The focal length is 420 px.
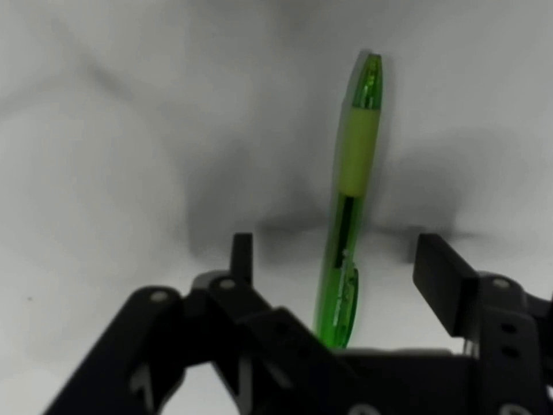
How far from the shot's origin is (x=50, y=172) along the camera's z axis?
15.8 centimetres

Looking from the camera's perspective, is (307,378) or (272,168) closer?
(307,378)

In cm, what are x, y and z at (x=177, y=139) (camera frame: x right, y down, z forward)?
(-3.7, -2.5, 15.5)

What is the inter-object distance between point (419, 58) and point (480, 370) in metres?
0.11

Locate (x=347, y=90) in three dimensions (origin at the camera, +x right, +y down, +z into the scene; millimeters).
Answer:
(25, -41, 151)

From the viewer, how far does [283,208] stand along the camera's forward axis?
16.8cm

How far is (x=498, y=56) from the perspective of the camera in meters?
0.15

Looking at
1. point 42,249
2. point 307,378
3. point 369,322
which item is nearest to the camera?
point 307,378

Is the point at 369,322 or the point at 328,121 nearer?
the point at 328,121

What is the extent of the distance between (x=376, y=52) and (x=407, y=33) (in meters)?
0.01

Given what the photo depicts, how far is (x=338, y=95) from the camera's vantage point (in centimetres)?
15.1

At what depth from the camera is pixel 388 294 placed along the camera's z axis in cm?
18.6

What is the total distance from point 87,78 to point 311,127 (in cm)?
8.1

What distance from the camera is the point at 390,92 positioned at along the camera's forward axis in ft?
0.50

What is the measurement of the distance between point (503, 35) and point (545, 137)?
0.04m

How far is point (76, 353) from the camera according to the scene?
192mm

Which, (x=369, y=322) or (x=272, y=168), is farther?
(x=369, y=322)

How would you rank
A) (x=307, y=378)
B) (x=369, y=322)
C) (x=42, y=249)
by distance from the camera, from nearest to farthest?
(x=307, y=378) < (x=42, y=249) < (x=369, y=322)

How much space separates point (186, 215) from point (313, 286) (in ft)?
0.20

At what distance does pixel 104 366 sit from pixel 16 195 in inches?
4.16

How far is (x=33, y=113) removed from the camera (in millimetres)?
149

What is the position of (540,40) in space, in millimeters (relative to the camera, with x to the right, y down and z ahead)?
(89, -56, 147)

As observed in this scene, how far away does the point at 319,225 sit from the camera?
0.562 feet
